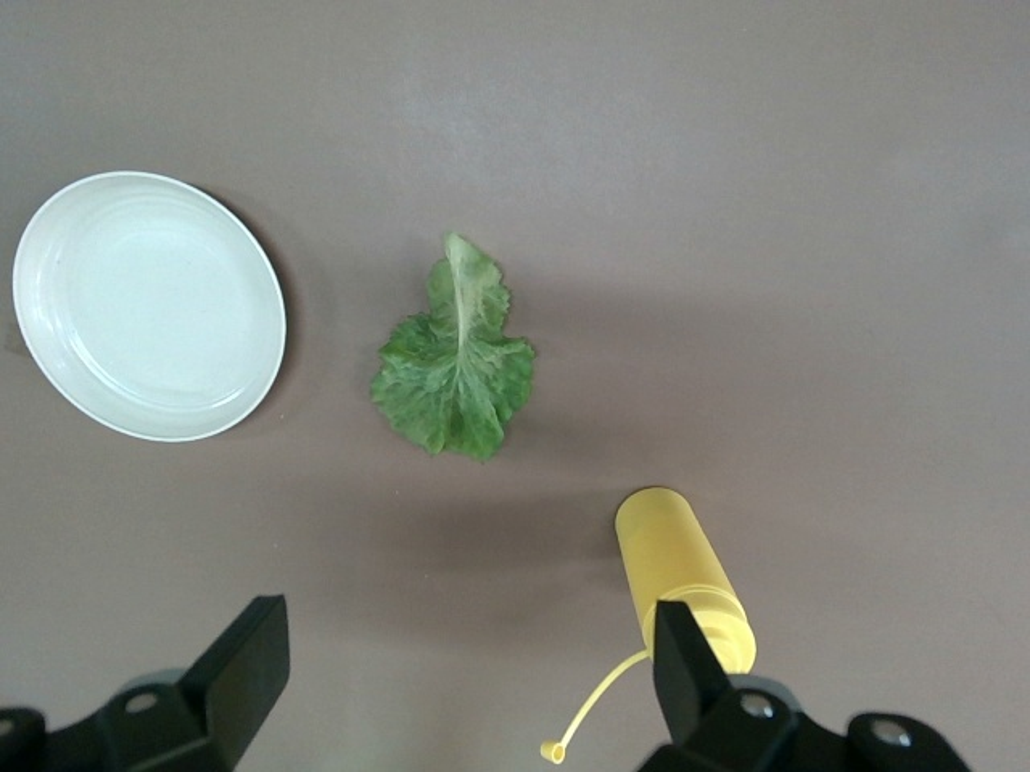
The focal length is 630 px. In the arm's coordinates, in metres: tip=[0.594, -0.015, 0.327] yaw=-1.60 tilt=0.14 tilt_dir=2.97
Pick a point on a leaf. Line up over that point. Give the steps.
Leaf: at (453, 381)
Going straight down, the gripper lands at: (508, 361)
Offset right in the picture ≈ -0.042 m
Offset up in the picture ≈ -0.013 m
Picture right, in the arm's axes = (cos(yaw), sin(yaw)) = (cos(-1.60), sin(-1.60)) = (-0.029, -1.000)
Picture up, in the arm's axes = (-sin(yaw), cos(yaw)) = (1.000, -0.029)
Move = offset right × picture right + offset up × picture up = -0.042 × (-0.029, -1.000) + (-0.013) × (1.000, -0.029) = (-0.012, 0.042) m
Target = tip + move = (0.594, -0.015) + (-0.012, 0.042) = (0.582, 0.027) m
Distance to move = √((-0.012)² + 0.042²) = 0.044 m
Lined up already (within 0.02 m)? 0.044 ≥ 0.02, so no
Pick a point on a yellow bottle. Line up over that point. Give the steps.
Yellow bottle: at (670, 558)
Going straight down, the gripper lands at: (508, 361)
Offset right in the picture ≈ 0.105 m
Offset up in the picture ≈ -0.108 m
Picture right, in the arm's axes = (cos(yaw), sin(yaw)) = (cos(-1.60), sin(-1.60)) = (-0.029, -1.000)
Picture up, in the arm's axes = (-sin(yaw), cos(yaw)) = (1.000, -0.029)
Move = offset right × picture right + offset up × picture up = 0.105 × (-0.029, -1.000) + (-0.108) × (1.000, -0.029) = (-0.111, -0.102) m
Target = tip + move = (0.594, -0.015) + (-0.111, -0.102) = (0.483, -0.117) m
Distance to move = √((-0.111)² + (-0.102)²) = 0.151 m
Lined up already (within 0.02 m)? 0.151 ≥ 0.02, so no
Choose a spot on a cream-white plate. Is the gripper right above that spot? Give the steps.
Cream-white plate: at (148, 296)
Going straight down, the gripper lands at: (508, 361)
Offset right in the picture ≈ -0.271 m
Offset up in the picture ≈ 0.052 m
Picture right, in the arm's axes = (cos(yaw), sin(yaw)) = (cos(-1.60), sin(-1.60)) = (-0.029, -1.000)
Picture up, in the arm's axes = (-sin(yaw), cos(yaw)) = (1.000, -0.029)
Move = offset right × picture right + offset up × picture up = -0.271 × (-0.029, -1.000) + 0.052 × (1.000, -0.029) = (0.060, 0.269) m
Target = tip + move = (0.594, -0.015) + (0.060, 0.269) = (0.654, 0.254) m
Distance to move = √(0.060² + 0.269²) = 0.276 m
Lined up (within 0.02 m)? 0.276 ≥ 0.02, so no
